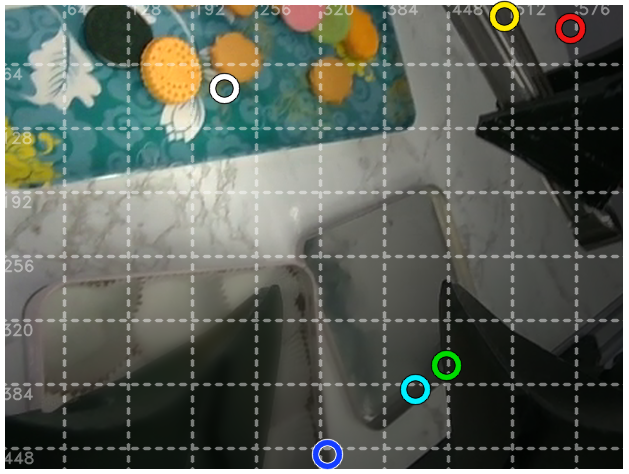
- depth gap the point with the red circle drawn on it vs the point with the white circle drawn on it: 0.342 meters
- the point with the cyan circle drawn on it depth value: 0.524 meters
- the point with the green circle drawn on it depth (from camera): 0.130 meters
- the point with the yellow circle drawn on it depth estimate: 0.273 meters
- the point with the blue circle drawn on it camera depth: 0.410 meters
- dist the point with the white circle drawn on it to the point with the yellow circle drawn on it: 0.244 meters
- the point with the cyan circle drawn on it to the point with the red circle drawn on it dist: 0.607 meters
